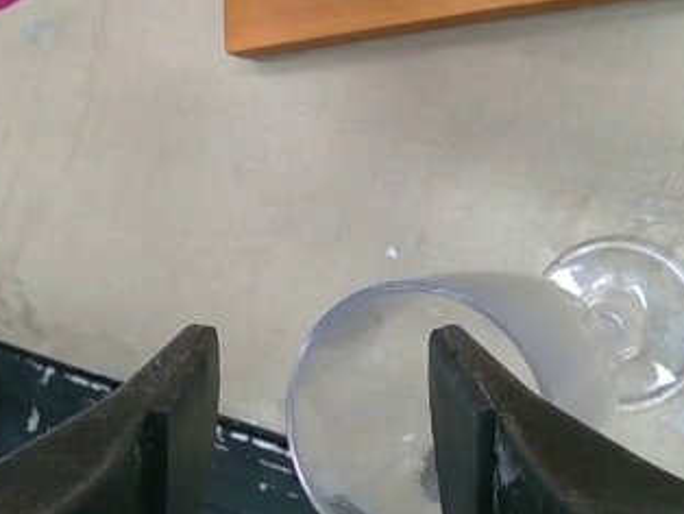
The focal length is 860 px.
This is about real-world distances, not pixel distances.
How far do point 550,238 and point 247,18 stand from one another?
16.9 centimetres

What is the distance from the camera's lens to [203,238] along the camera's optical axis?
1.416 ft

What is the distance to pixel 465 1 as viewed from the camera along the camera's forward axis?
346 mm

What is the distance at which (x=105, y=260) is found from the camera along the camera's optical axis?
0.461 meters

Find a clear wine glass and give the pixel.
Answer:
(375, 406)

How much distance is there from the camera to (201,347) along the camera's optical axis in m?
0.133

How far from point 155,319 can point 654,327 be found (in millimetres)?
246

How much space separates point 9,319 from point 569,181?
330mm

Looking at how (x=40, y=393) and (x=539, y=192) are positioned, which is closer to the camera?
(x=539, y=192)

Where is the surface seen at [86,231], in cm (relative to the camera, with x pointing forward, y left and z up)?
(46.8, 14.1, 1.4)

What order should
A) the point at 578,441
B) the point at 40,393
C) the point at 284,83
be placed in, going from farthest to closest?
1. the point at 40,393
2. the point at 284,83
3. the point at 578,441

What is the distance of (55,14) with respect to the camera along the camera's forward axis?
0.475 m

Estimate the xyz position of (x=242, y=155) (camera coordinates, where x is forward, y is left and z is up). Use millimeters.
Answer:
(420, 49, 50)

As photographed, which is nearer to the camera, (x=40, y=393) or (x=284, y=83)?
(x=284, y=83)

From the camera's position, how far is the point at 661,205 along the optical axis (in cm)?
33.2

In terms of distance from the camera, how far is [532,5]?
0.337 metres

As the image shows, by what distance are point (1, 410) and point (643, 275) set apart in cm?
36.5

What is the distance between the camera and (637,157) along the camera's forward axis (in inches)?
13.22
